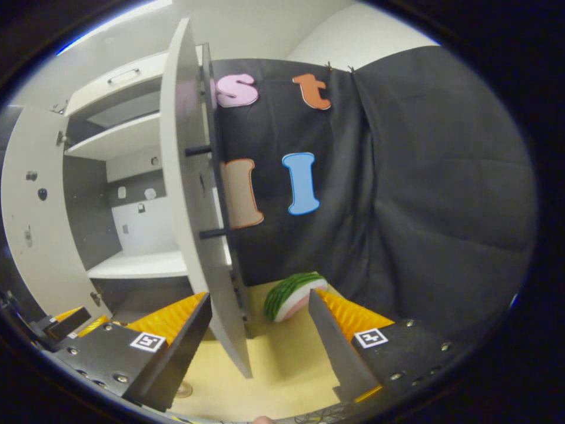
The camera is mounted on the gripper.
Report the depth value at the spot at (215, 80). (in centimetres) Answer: 61.3
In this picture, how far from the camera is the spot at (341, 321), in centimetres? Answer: 9.4
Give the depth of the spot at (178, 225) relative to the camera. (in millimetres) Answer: 138
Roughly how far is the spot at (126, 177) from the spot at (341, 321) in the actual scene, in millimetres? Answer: 823
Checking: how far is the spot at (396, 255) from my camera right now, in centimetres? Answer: 80.0
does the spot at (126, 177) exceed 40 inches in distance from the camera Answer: No.
